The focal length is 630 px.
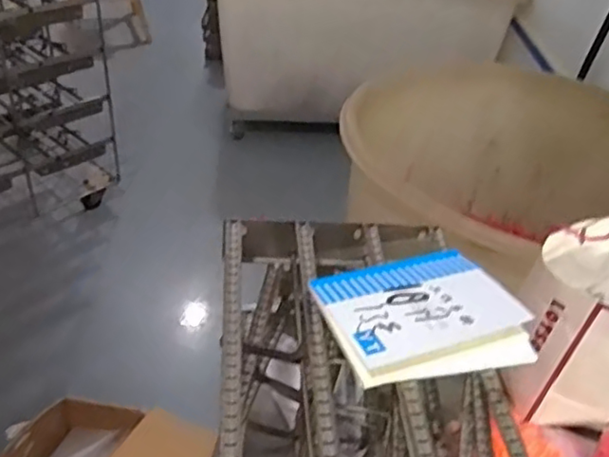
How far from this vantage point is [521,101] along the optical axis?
5.670ft

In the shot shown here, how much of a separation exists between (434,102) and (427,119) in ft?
0.171

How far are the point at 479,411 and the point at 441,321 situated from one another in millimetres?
105

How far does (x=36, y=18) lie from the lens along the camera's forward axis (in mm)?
2014

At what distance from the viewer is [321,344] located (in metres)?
0.557

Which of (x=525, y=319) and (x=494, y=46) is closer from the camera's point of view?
(x=525, y=319)

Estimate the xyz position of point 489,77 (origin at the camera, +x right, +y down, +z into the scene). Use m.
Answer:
(0.498, -0.408, 1.698)

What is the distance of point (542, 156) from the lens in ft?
5.843

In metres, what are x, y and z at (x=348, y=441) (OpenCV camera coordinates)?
(0.053, 0.254, 0.751)

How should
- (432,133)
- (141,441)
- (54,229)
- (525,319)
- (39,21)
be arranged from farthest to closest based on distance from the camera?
(54,229) → (39,21) → (432,133) → (141,441) → (525,319)

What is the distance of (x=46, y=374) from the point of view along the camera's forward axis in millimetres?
1790

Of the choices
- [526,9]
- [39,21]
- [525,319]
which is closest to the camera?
[525,319]

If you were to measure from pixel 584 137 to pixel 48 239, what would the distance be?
1.803 meters

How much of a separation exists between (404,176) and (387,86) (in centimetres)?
25.2

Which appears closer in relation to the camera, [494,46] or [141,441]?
[141,441]

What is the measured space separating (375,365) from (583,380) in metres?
0.345

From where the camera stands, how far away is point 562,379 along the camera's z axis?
0.731 metres

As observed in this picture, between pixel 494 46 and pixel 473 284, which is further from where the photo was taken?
pixel 494 46

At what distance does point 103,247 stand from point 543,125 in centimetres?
148.9

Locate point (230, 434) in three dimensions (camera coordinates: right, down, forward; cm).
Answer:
(-5.6, 15.6, 47.5)

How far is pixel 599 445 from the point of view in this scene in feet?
2.439

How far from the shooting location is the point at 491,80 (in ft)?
5.580

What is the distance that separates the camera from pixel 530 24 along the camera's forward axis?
2.645m
